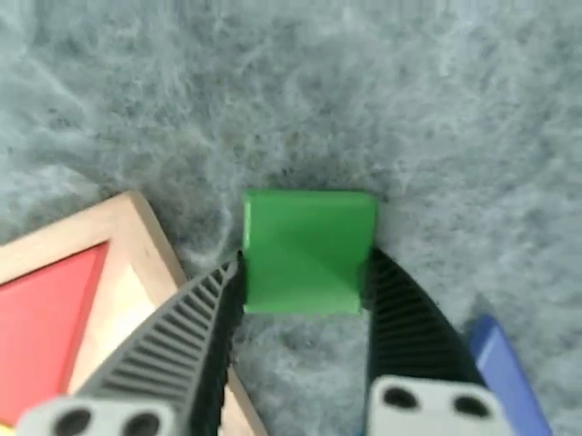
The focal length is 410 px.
Assess: is the green square too wide for a finger spread of 8.4 centimetres?
Nope

Image-space vertical direction needed to move the red triangle onto the green square: up or down?
Up

Direction check: does moving the green square to the red triangle mean going left or right in the image?
Left

